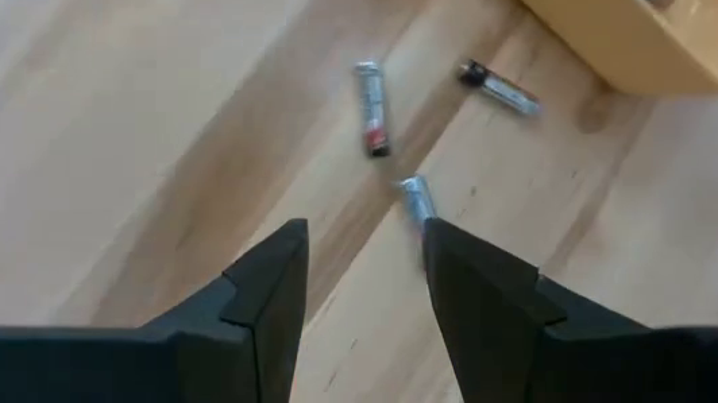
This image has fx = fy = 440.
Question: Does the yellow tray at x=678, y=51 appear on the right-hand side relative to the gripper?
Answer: yes

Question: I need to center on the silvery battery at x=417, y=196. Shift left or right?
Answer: right

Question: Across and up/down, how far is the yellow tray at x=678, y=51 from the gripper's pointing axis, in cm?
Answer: 13.1 cm right, then 3.8 cm up

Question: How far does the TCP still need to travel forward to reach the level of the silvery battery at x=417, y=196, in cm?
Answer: 9.3 cm

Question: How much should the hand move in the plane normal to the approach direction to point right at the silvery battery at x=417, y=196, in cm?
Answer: 3.0 cm right, then 3.0 cm down

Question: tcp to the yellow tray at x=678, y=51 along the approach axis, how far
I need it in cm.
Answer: 8.6 cm

